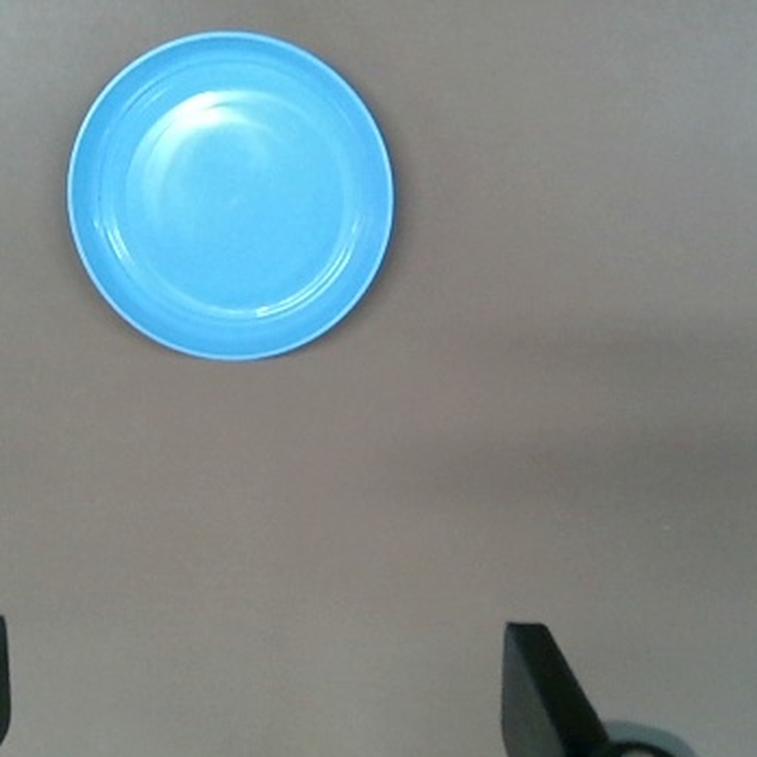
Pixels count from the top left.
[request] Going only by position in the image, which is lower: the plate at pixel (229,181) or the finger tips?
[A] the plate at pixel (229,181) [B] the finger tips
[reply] B
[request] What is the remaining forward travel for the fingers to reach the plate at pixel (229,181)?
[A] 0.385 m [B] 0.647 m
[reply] A
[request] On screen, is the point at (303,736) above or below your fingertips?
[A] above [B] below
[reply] B
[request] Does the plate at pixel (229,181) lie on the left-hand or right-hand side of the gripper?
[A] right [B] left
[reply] B
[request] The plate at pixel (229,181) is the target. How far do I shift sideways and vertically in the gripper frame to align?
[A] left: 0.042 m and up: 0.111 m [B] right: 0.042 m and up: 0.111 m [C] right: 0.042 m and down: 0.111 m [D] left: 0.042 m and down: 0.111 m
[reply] A
